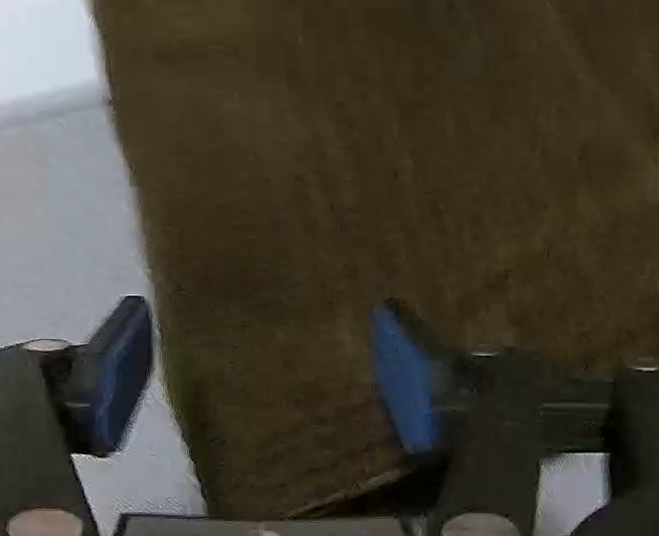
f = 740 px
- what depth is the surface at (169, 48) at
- about 11.0 inches
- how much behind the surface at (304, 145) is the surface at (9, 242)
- about 1.8 inches
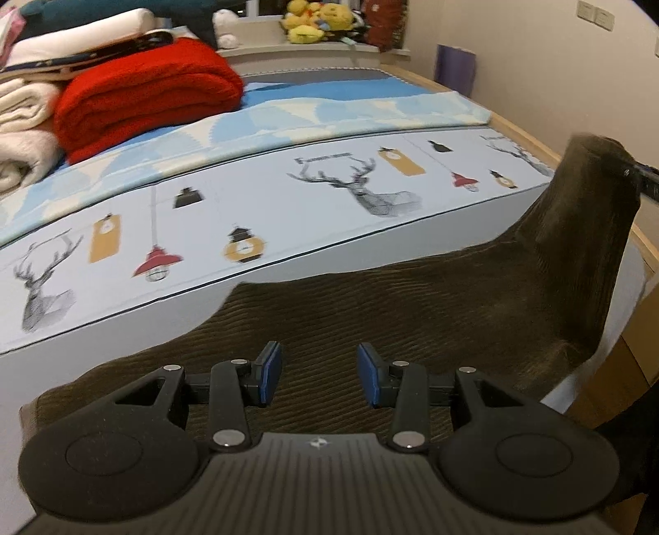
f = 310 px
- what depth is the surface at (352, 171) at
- about 23.2 inches
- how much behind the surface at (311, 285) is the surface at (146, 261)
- about 2.3 inches
